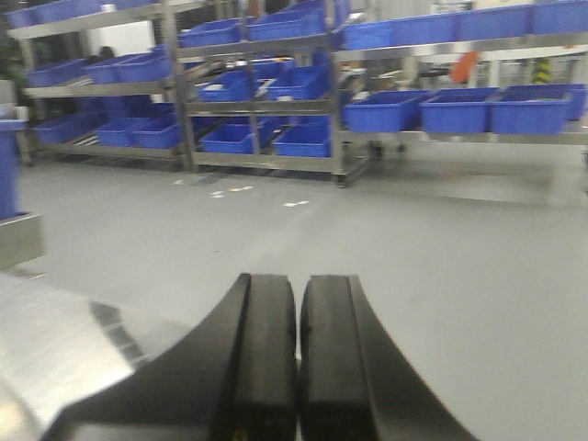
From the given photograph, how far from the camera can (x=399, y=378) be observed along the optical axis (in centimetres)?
7.9

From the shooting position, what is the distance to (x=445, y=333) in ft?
5.248

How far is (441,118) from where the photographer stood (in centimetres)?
247.0

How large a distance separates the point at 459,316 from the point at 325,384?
1.697 metres

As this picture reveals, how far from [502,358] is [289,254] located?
1.044 metres

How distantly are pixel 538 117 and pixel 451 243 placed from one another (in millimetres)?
775

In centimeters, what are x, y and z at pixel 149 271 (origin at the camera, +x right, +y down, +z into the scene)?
(-66.9, 34.7, 218.1)

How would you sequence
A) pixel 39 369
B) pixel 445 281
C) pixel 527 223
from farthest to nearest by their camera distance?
pixel 527 223
pixel 445 281
pixel 39 369

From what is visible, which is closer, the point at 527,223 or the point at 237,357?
the point at 237,357

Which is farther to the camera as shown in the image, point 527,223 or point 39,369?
point 527,223

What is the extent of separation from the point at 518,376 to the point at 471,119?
142.4 cm

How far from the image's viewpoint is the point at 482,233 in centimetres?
211.7

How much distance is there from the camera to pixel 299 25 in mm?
2714

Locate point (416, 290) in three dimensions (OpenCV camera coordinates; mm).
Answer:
(514, 370, 1845)

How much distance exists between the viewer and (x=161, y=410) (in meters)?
0.066

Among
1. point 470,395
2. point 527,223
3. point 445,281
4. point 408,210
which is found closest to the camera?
point 470,395

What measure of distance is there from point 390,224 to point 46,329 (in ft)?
7.114

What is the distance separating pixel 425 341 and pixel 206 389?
166.7 cm

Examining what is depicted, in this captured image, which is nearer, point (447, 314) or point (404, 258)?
point (447, 314)

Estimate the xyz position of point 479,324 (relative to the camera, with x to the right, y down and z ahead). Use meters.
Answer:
(0.626, 0.416, 1.520)

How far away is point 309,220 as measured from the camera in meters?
2.603

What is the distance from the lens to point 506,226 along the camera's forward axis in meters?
2.210

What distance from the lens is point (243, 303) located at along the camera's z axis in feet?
0.342
